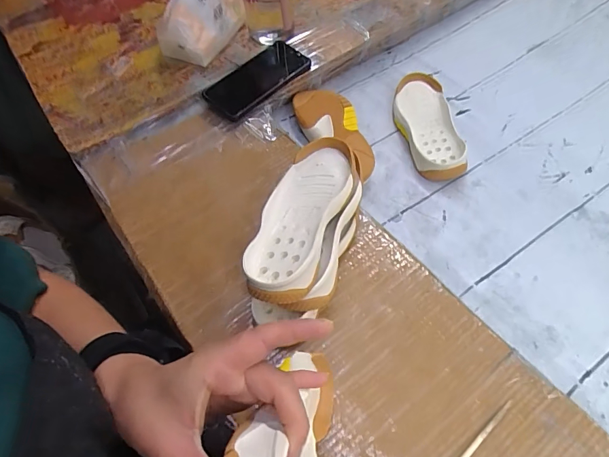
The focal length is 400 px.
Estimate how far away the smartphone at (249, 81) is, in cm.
62.3
